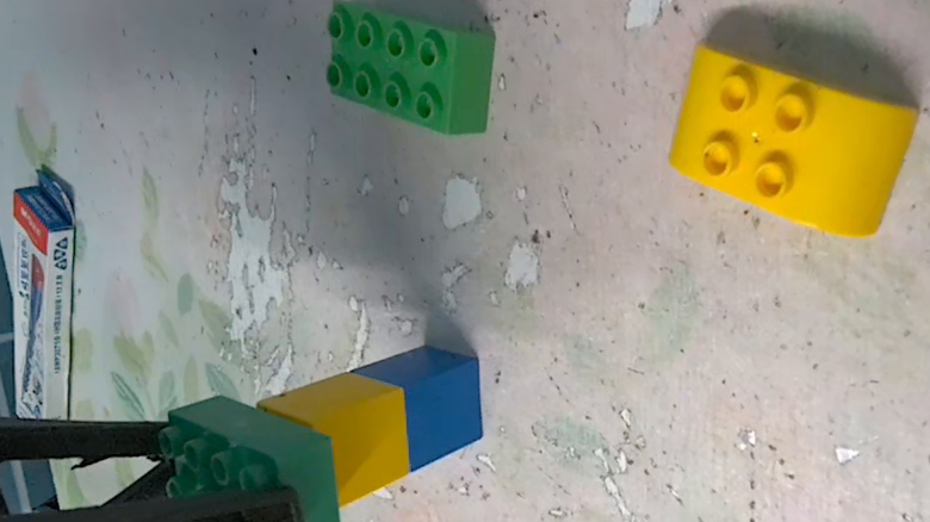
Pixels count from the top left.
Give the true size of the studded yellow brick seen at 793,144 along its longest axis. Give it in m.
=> 0.057 m
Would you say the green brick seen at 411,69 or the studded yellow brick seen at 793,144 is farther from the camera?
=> The green brick
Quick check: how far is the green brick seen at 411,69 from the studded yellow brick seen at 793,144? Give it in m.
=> 0.141 m
